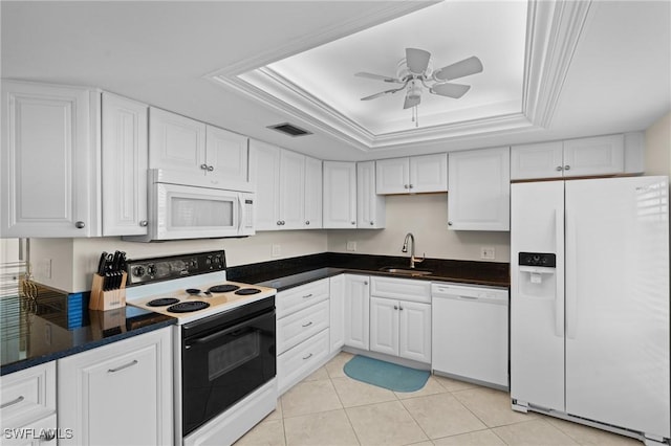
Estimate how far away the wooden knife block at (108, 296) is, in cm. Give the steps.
Opposite edges: (98, 273), (98, 311)
Physical size ≈ 21.3 cm
Apparent size = 311 - 273 = 38 px
Focal length ≈ 330 px
Depth = focal length * physical size / apparent size = 330 * 21.3 / 38 = 185.0 cm
